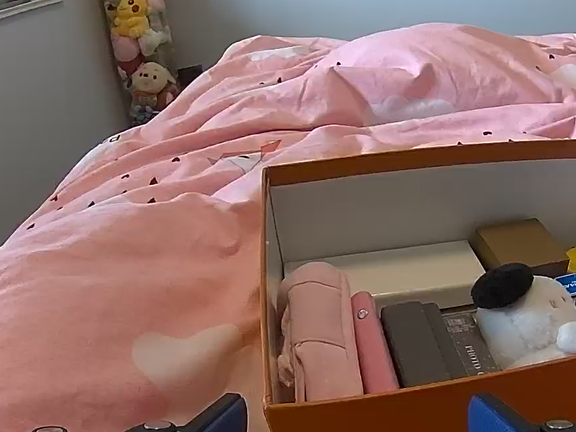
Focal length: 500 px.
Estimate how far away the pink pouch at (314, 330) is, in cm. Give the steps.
Real size ≈ 3.7 cm
Endpoints: (283, 335), (353, 326)
Size in the image = sqrt((353 - 283)^2 + (335 - 326)^2) = 71 px
Distance from the camera = focal length * real size / size in the image = 500 * 3.7 / 71 = 26.1 cm
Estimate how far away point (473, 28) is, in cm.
75.0
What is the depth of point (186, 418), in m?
0.249
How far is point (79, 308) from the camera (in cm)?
23.6
